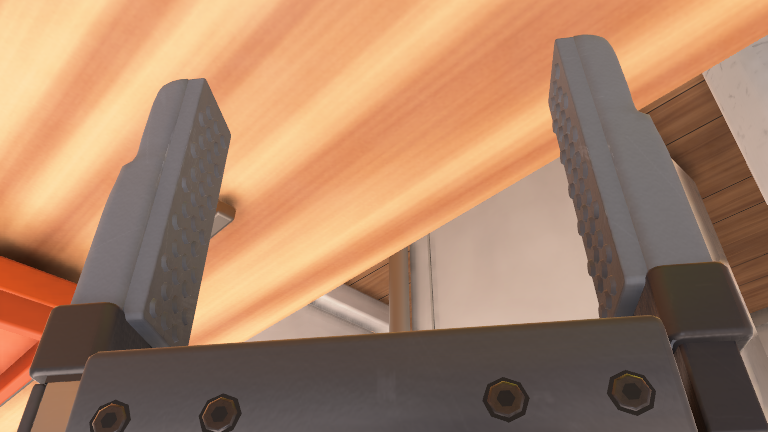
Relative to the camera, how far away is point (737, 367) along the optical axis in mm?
75

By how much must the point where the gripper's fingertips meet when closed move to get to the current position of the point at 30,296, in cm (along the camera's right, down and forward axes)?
(-17.9, 6.7, 18.5)

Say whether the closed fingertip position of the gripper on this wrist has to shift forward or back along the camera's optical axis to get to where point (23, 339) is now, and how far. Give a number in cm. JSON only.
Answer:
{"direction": "forward", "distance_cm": 21.9}

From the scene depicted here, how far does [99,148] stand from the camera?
0.266m

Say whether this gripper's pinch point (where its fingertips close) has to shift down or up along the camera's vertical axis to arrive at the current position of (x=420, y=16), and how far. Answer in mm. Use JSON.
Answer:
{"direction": "up", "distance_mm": 43}

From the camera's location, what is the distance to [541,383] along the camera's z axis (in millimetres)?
66

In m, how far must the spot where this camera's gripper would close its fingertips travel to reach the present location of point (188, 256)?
0.052

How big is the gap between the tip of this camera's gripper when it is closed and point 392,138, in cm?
13.4

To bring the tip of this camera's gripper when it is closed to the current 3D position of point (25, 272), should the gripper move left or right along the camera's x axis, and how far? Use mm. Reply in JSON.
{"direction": "left", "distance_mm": 184}

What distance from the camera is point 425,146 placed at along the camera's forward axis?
0.870ft

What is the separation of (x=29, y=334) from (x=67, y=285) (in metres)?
0.032

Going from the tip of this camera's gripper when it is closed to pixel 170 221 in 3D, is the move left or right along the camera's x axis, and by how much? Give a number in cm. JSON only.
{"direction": "left", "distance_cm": 3.5}

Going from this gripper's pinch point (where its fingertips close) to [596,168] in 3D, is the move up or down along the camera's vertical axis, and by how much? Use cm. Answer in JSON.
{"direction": "down", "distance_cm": 1.9}

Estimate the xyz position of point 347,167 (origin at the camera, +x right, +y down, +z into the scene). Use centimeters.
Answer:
(-1.6, -2.2, 27.6)

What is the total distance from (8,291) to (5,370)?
0.340 ft

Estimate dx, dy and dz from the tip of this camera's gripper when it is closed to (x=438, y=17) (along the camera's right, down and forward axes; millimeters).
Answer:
(20, -43, 87)

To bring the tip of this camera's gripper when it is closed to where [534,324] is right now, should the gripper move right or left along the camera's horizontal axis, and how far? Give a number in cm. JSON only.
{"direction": "right", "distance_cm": 1.8}

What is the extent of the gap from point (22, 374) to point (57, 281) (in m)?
0.066

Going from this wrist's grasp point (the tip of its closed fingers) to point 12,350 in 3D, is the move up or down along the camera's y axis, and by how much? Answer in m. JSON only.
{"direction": "down", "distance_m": 0.105}

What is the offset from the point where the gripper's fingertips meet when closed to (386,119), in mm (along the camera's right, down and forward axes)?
(2, -13, 125)
